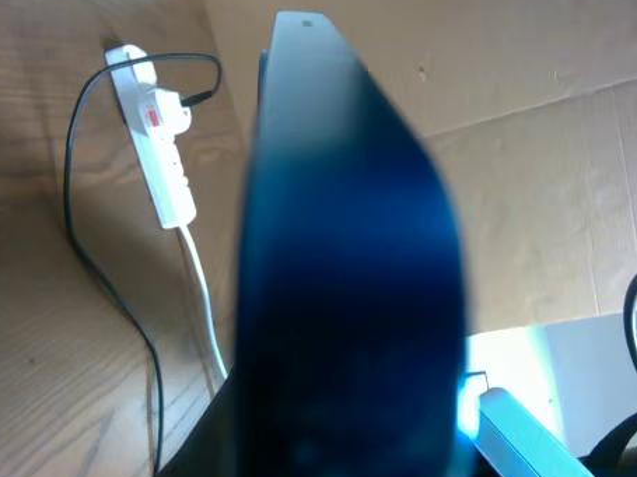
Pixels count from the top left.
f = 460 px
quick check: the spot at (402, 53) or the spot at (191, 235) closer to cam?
the spot at (191, 235)
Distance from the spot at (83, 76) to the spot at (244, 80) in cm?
49.6 centimetres
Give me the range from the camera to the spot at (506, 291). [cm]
92.4 centimetres
